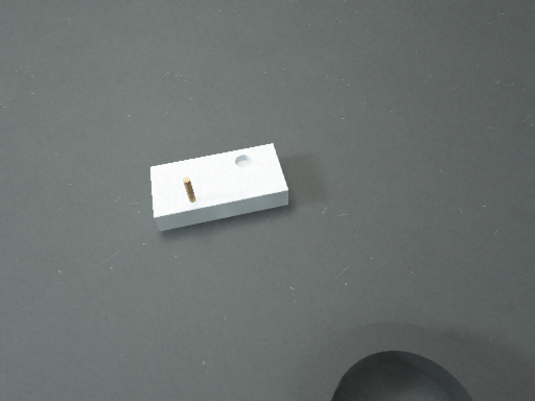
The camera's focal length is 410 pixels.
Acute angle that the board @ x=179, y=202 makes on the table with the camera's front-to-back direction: 80 degrees
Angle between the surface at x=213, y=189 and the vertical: 90 degrees
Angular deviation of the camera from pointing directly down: 37 degrees
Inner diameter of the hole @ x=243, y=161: 0.014 m
